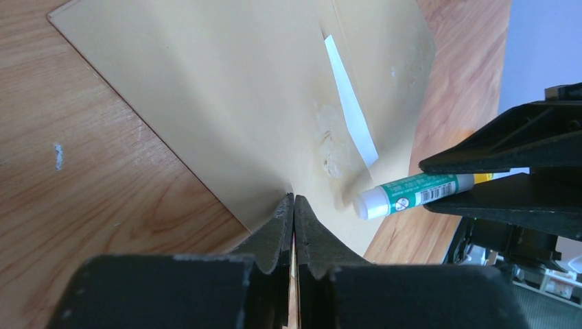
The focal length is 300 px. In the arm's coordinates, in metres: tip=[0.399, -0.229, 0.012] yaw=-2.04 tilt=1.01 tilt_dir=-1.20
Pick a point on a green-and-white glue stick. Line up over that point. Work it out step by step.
Green-and-white glue stick: pixel (423, 188)
Where the gripper would land: (285, 199)
Gap right in the picture ≈ 0.076 m
Gap up in the picture ≈ 0.000 m
Picture right, in the arm's axes = (cos(yaw), sin(yaw)) = (cos(-2.04), sin(-2.04)) = (-0.452, -0.892)
Picture up, in the arm's axes = (-sin(yaw), cos(yaw)) = (0.892, -0.452)
Move = gap right * picture right + gap up * picture up = 0.076 * (-0.452, -0.892) + 0.000 * (0.892, -0.452) = (-0.034, -0.068) m
New position = tip + move = (0.399, -0.229) + (-0.034, -0.068) = (0.365, -0.297) m
Distance to move = sqrt((-0.034)^2 + (-0.068)^2) = 0.076 m
Lined up already (within 0.02 m)? 0.076 >= 0.02, so no
